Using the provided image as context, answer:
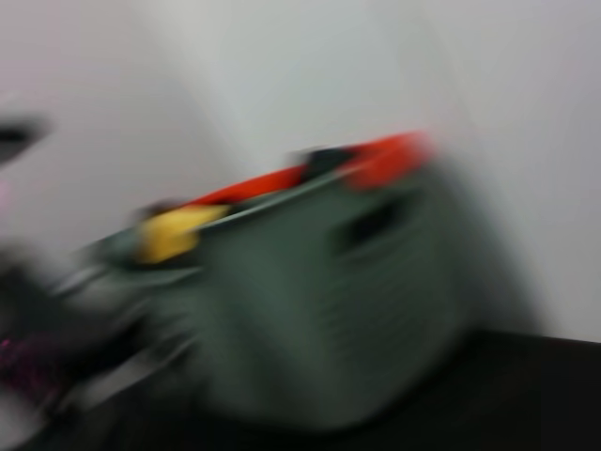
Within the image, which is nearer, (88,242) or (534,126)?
(534,126)

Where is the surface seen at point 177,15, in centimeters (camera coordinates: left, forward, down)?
(15.9, 70.7, -26.1)

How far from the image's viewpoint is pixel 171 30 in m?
0.727

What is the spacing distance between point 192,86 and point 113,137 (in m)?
0.121

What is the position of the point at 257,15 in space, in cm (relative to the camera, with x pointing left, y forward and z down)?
(5.3, 62.1, -23.0)

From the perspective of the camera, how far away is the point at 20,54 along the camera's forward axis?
0.677 metres

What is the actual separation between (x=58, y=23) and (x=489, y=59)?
20.92 inches

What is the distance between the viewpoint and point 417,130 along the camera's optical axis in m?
0.530

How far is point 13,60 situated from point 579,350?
673 mm

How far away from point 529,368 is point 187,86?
542mm

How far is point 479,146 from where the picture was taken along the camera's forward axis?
0.498 metres

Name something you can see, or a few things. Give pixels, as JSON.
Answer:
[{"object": "box", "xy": [329, 301]}]

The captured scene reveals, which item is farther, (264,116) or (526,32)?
(264,116)

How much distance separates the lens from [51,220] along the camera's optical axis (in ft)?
2.194

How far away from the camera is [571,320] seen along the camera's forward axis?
1.630ft

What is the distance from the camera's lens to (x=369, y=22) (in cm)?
53.2

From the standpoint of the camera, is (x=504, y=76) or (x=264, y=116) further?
(x=264, y=116)

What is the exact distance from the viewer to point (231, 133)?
0.739 meters
